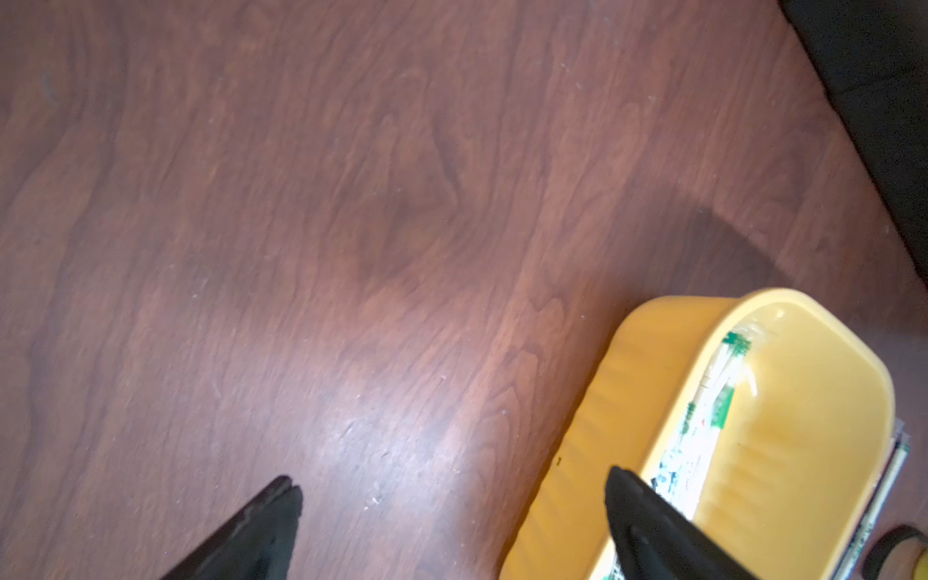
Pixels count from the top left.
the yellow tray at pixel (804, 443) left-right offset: right: 0.219 m
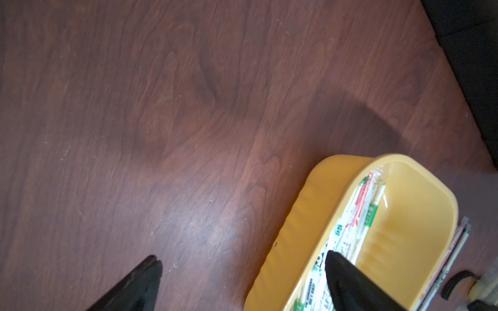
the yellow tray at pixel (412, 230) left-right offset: right: 0.195 m
